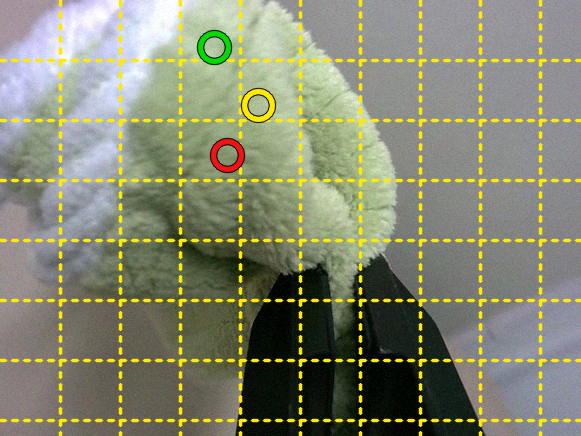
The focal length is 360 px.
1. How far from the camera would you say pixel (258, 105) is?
Maybe 6.0 cm.
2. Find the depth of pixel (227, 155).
Estimated at 5.9 cm.
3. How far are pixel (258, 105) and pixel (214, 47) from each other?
1.3 cm or so.
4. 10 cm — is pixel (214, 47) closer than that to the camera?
yes
